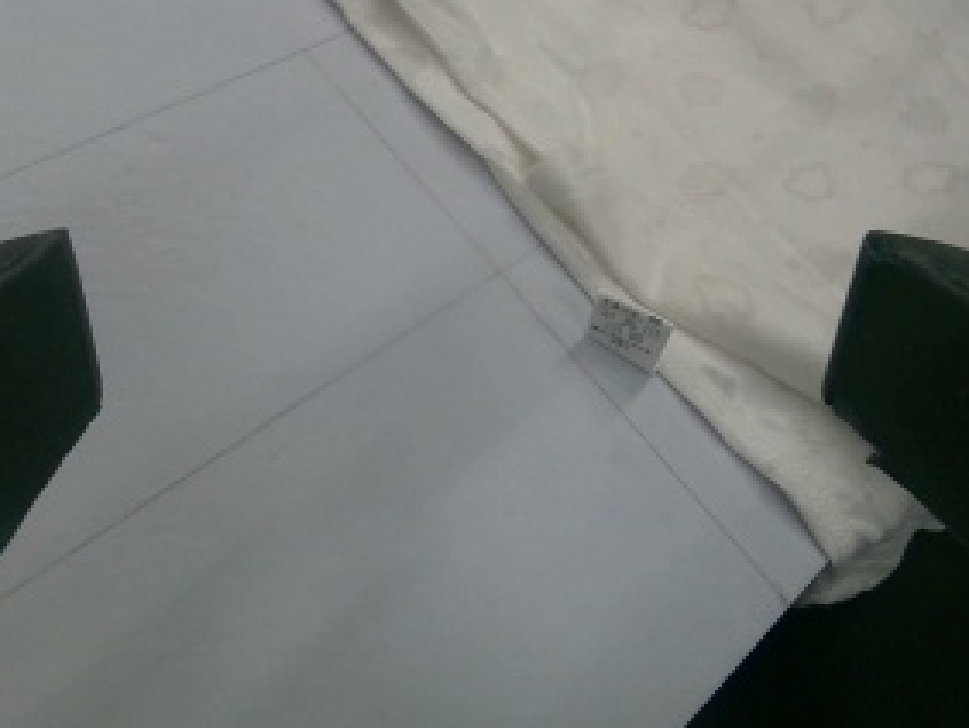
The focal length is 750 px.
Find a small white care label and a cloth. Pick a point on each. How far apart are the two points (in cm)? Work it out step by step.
Small white care label: at (630, 331), depth ≈ 18.7 cm
Cloth: at (740, 87), depth ≈ 24.5 cm
Difference in the image plane ≈ 9.7 cm
Depth difference = 24.5 - 18.7 = 5.8 cm
Total distance = √(difference in the image plane² + depth difference²) = √(9.7² + 5.8²) = 11.3 cm
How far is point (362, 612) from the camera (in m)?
0.158
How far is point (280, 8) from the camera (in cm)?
23.3
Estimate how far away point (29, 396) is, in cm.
7.6
